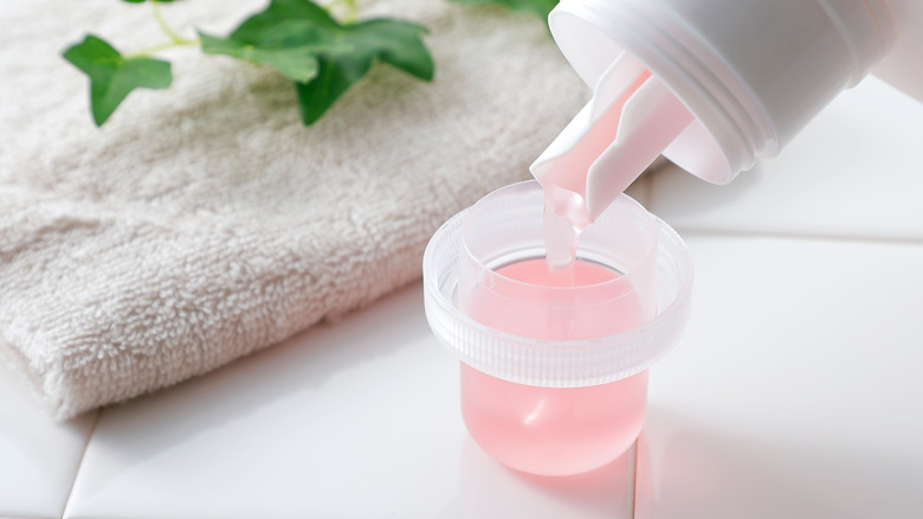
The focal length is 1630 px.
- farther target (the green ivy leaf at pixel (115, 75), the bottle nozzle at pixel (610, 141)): The green ivy leaf
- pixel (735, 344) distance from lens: 15.6in
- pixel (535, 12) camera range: 18.4in
